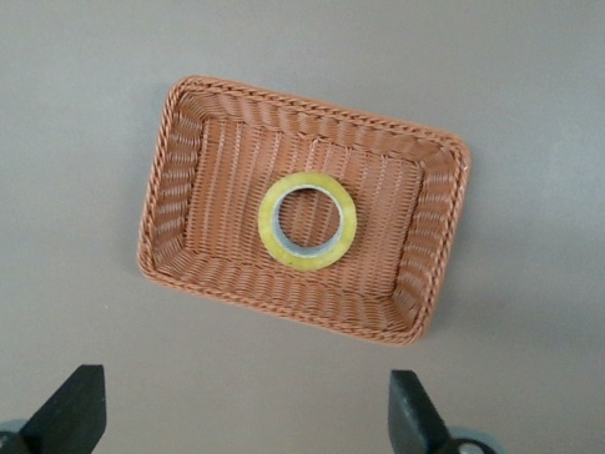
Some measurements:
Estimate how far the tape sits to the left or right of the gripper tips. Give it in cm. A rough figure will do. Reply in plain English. With respect to the gripper tips, the lateral displacement of the tape is 5 cm right.
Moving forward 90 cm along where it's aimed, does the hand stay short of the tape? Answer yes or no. no
